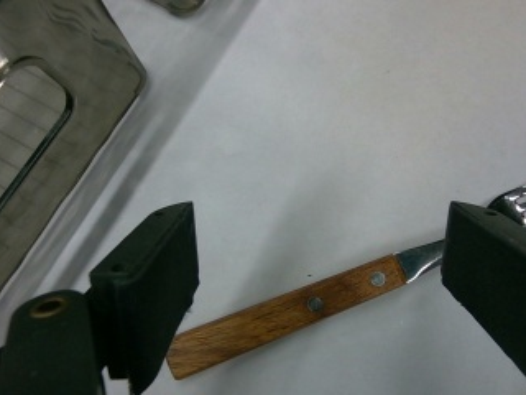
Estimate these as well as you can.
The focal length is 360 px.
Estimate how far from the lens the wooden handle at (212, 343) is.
Close to 13.7 cm.

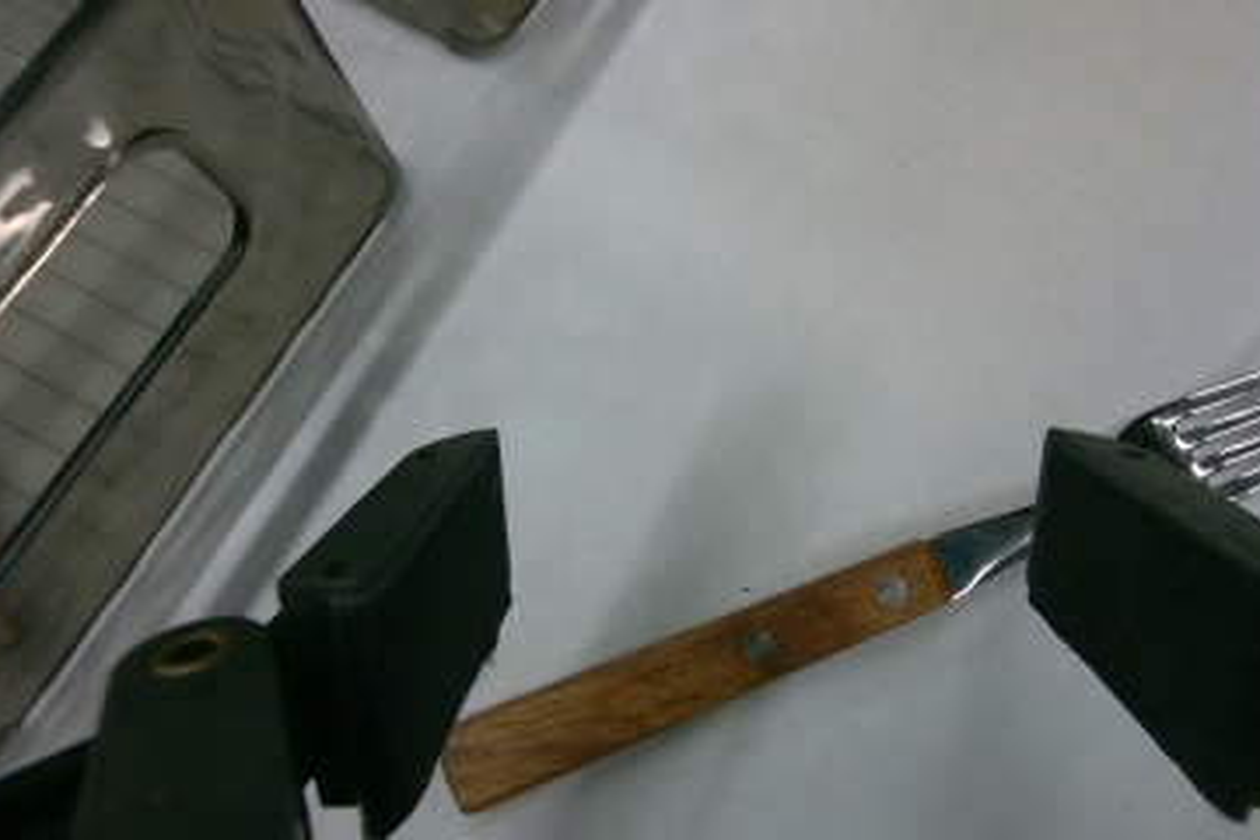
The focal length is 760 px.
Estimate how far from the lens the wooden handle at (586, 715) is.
Close to 13.7 cm.

